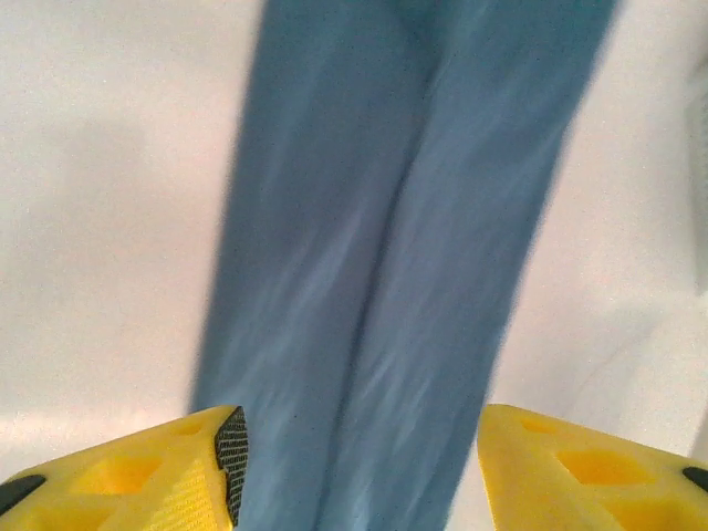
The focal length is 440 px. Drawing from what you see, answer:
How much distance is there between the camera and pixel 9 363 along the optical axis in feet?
0.583

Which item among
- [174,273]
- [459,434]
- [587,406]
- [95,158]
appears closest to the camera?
[95,158]

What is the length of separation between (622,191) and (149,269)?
0.364 metres

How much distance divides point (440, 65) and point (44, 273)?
0.223m

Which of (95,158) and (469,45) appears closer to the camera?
(95,158)

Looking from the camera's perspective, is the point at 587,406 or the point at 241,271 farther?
the point at 587,406

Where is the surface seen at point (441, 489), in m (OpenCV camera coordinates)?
(0.067, 0.173, 0.333)

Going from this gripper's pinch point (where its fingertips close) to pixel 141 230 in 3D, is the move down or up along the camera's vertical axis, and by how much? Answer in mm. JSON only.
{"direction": "up", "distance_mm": 50}

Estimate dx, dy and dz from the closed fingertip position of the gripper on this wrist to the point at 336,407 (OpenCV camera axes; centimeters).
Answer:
(-1.2, 5.2, 17.2)

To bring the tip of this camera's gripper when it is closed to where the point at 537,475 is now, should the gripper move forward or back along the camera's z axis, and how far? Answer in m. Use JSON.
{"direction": "back", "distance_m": 0.029}

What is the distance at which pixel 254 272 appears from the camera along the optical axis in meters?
0.221

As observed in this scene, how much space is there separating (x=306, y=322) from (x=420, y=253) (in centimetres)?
8.3

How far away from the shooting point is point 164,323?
0.204m

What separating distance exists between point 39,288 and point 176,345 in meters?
0.062

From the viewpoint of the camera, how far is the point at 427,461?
0.318 m

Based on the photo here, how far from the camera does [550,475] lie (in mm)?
62

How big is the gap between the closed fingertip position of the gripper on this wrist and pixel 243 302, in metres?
0.141

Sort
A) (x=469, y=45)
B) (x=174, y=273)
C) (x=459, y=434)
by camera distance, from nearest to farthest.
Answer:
(x=174, y=273) < (x=469, y=45) < (x=459, y=434)

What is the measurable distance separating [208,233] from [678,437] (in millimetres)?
625

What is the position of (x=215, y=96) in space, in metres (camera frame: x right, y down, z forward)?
(-0.062, -0.075, 0.194)

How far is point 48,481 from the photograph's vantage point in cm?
6.3

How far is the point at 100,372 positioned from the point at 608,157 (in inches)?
14.77

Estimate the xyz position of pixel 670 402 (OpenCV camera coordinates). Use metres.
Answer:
(0.371, 0.161, 0.505)

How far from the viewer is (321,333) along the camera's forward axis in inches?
9.78

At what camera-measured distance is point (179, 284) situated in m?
0.204

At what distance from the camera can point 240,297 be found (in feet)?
0.721

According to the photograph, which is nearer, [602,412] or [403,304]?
[403,304]
